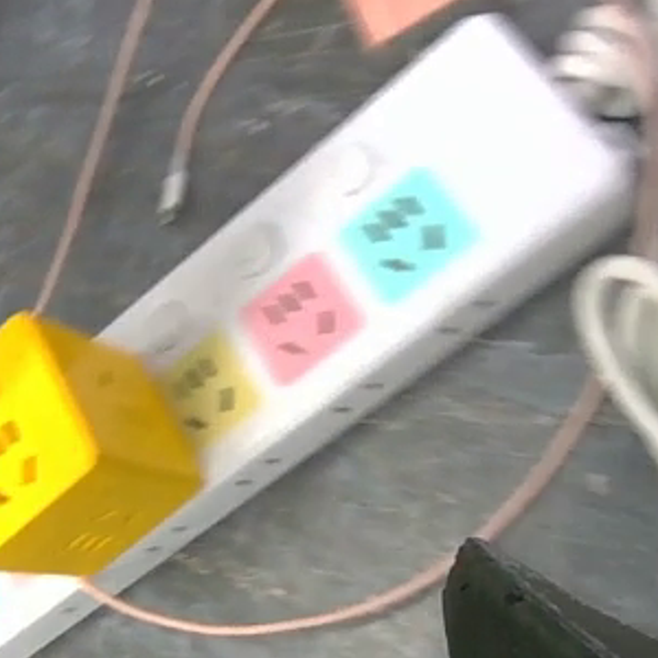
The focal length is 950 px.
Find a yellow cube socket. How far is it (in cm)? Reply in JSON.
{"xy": [51, 448], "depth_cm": 27.1}
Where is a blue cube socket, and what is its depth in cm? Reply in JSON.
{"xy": [406, 237], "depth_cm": 29.1}
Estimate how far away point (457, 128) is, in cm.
28.9
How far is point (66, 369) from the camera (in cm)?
28.0
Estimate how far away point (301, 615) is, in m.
0.319
